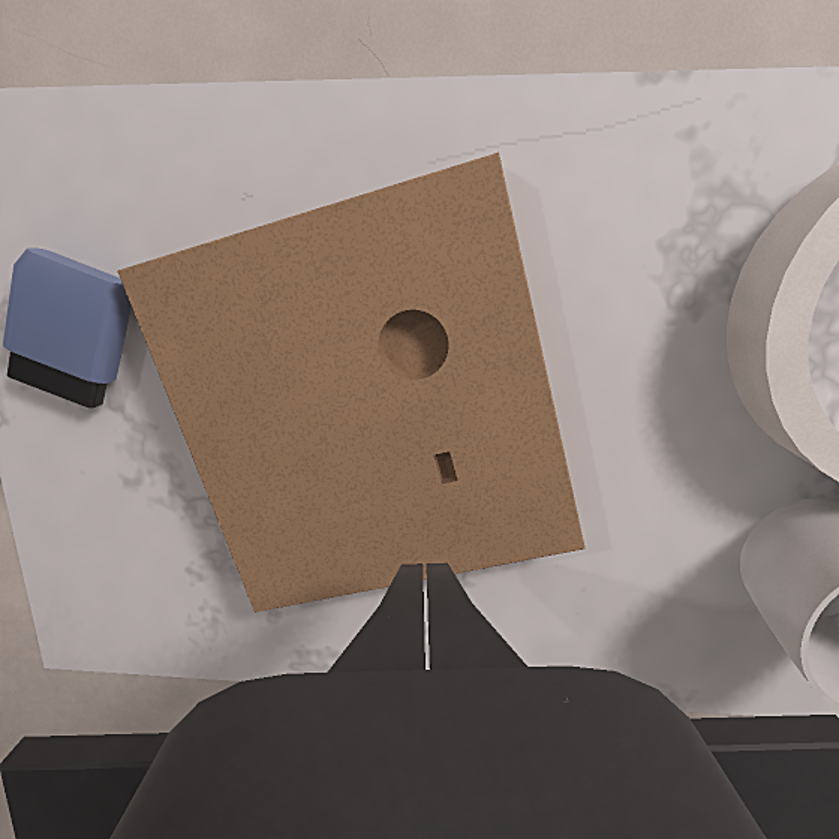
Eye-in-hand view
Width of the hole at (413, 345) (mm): 20
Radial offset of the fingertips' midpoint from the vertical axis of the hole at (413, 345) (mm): 56
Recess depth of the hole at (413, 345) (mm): 8
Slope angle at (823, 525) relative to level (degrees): 86
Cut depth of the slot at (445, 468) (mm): 4
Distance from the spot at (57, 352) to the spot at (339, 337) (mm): 92
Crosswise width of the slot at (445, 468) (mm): 5
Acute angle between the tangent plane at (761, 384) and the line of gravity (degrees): 1
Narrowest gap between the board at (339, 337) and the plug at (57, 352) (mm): 7
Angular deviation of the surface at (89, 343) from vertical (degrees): 90
